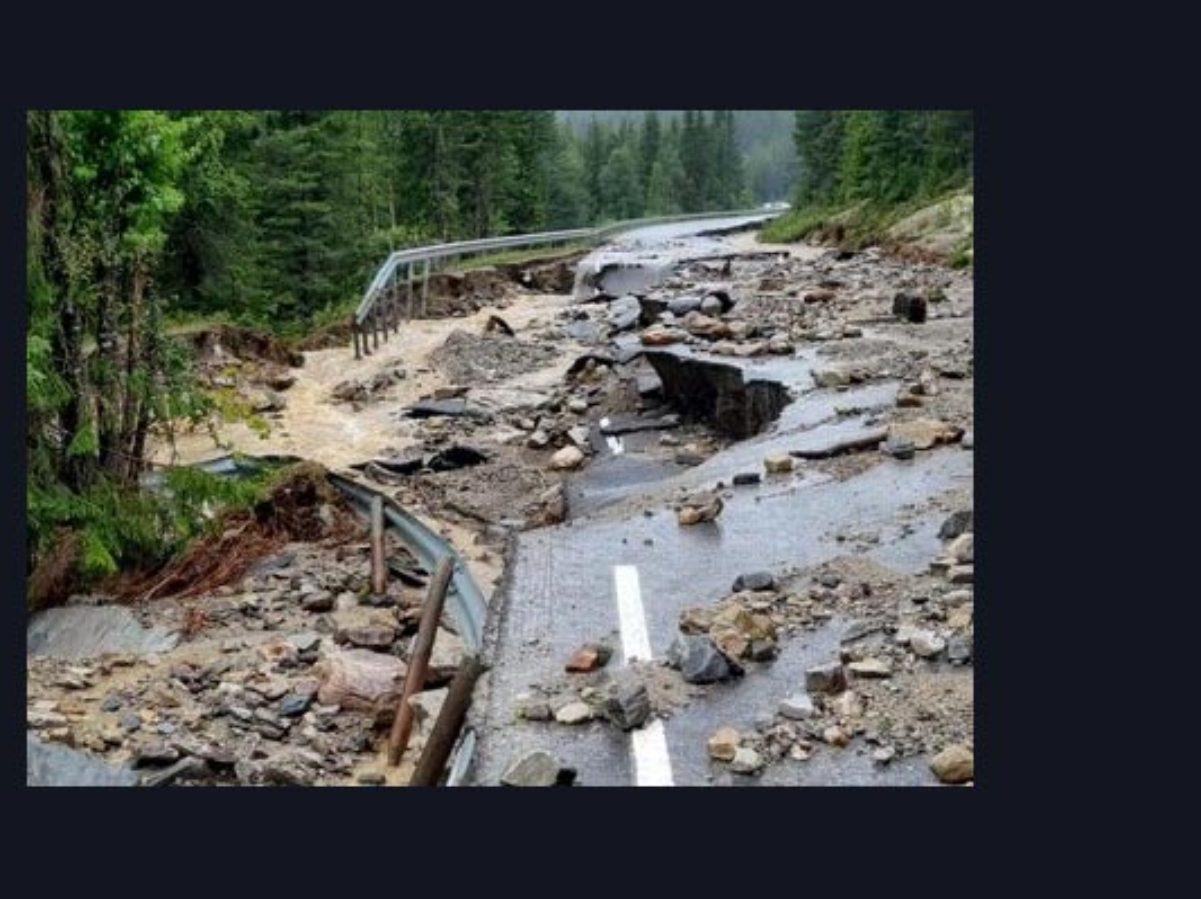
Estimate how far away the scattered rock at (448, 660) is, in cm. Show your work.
Opposite edges: (449, 630), (433, 686)
Actual size: about 34.8 cm
Size in pixels = sqrt((449 - 433)^2 + (686 - 630)^2) = 58 px
Focal length: about 1490 px
Distance = focal length * actual size / size in pixels = 1490 * 34.8 / 58 = 894.0 cm
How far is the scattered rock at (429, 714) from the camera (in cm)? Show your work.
Opposite edges: (438, 688), (412, 748)
Actual size: about 34.8 cm
Size in pixels = sqrt((438 - 412)^2 + (748 - 688)^2) = 65 px
Distance = focal length * actual size / size in pixels = 1490 * 34.8 / 65 = 797.7 cm
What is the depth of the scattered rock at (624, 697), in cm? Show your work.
Opposite edges: (630, 670), (630, 731)
Actual size: about 27.7 cm
Size in pixels = 731 - 670 = 61 px
Distance = focal length * actual size / size in pixels = 1490 * 27.7 / 61 = 676.6 cm
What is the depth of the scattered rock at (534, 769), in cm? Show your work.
Opposite edges: (506, 769), (560, 769)
Actual size: about 22.6 cm
Size in pixels = 560 - 506 = 54 px
Distance = focal length * actual size / size in pixels = 1490 * 22.6 / 54 = 623.6 cm
